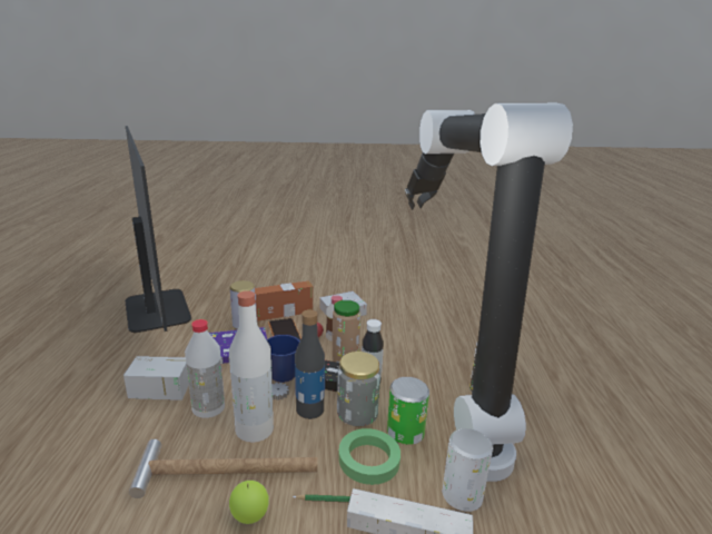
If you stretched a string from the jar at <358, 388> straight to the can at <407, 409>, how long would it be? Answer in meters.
Around 0.1 metres

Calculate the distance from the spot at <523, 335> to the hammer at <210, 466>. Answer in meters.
Around 0.9 metres

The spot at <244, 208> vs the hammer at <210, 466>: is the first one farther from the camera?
Yes

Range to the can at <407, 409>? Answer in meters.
Around 0.9 metres

